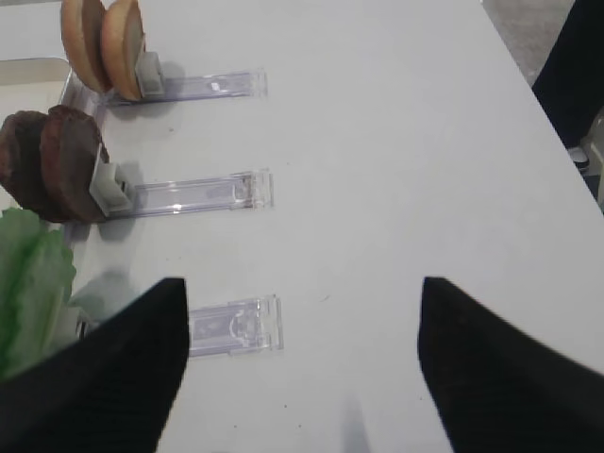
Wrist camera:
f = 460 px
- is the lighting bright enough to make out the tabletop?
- Yes, it's brightly lit
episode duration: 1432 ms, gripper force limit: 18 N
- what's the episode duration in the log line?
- 1432 ms
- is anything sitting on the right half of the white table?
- No, it's clear
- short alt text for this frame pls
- Toy food pieces by clear strips on a white table
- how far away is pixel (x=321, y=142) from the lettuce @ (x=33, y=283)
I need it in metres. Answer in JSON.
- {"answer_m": 0.269}
